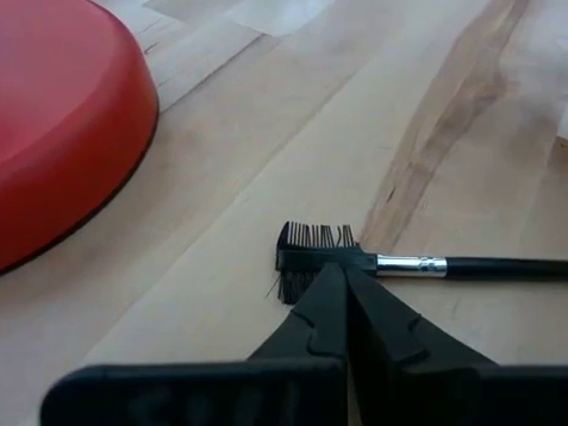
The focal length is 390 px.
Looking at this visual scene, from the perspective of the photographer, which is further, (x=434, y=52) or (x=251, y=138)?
(x=434, y=52)

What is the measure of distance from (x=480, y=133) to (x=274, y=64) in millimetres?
96

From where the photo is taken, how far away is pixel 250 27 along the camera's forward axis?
201 mm

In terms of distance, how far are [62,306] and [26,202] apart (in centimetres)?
3.1

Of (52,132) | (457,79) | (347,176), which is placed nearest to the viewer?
(52,132)

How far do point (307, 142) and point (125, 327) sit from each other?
8.9 centimetres

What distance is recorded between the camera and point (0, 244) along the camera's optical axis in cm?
11.4

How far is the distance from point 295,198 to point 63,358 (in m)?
0.08

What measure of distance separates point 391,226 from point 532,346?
52mm

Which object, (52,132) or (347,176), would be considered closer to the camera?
(52,132)

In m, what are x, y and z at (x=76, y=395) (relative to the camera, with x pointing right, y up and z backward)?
(-0.019, -0.017, -0.037)

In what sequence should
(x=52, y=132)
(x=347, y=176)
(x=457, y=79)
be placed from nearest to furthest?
(x=52, y=132), (x=347, y=176), (x=457, y=79)

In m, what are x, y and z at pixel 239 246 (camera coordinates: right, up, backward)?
(-0.013, -0.011, -0.122)

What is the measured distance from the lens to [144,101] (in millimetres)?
147

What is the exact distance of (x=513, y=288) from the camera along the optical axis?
0.11 meters

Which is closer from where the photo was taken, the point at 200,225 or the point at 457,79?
the point at 200,225

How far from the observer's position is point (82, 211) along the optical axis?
0.13 meters

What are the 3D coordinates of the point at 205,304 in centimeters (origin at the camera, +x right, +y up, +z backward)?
(-2.2, -2.6, -11.1)

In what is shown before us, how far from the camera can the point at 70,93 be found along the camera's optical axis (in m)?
0.13

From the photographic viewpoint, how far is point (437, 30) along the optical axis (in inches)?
7.69

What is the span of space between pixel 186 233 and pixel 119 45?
7.5 cm

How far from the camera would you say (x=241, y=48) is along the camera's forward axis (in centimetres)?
19.0

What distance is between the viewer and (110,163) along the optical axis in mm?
131
